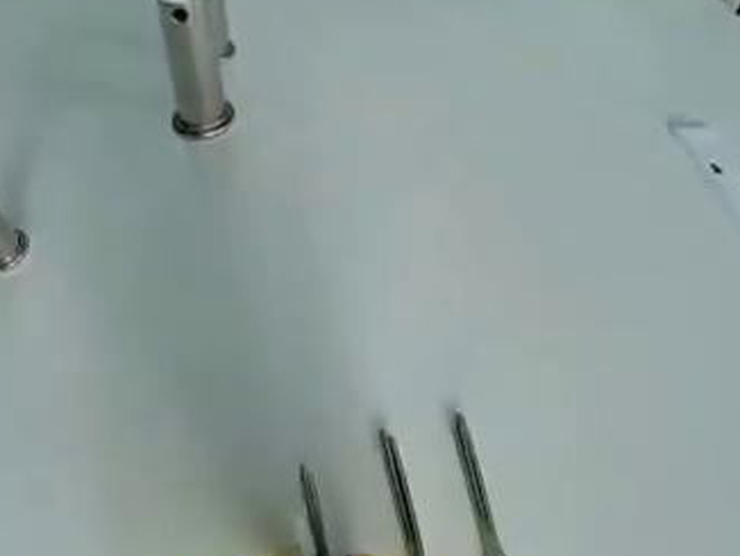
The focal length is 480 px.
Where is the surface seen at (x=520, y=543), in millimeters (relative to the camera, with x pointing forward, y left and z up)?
(125, -49, -78)

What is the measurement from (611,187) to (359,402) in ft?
0.538

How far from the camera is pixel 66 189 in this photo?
168 millimetres

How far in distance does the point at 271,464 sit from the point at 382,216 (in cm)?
9.7

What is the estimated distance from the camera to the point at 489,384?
150mm

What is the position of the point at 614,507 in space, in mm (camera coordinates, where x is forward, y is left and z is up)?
(134, -86, -73)

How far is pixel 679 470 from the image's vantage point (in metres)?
0.144

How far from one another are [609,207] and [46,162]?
10.04 inches

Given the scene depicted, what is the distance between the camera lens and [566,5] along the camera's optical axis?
0.329m

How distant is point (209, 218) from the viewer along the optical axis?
16.8 centimetres

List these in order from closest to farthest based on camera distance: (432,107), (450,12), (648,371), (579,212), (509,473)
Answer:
1. (509,473)
2. (648,371)
3. (579,212)
4. (432,107)
5. (450,12)

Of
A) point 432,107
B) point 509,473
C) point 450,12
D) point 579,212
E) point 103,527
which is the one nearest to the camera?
point 103,527

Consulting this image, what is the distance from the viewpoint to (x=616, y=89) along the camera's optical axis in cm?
26.6

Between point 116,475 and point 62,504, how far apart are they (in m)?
0.021

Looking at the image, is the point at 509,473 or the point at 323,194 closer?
the point at 509,473

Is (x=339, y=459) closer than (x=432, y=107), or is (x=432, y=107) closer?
(x=339, y=459)

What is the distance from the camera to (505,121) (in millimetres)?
222

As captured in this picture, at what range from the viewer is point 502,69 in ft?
0.815

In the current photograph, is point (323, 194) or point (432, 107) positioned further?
point (432, 107)

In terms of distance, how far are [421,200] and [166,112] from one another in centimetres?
12.0

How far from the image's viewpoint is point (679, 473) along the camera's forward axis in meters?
0.144

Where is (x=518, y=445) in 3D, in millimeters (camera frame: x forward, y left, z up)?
(141, -49, -51)

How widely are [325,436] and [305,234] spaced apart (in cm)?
7.2
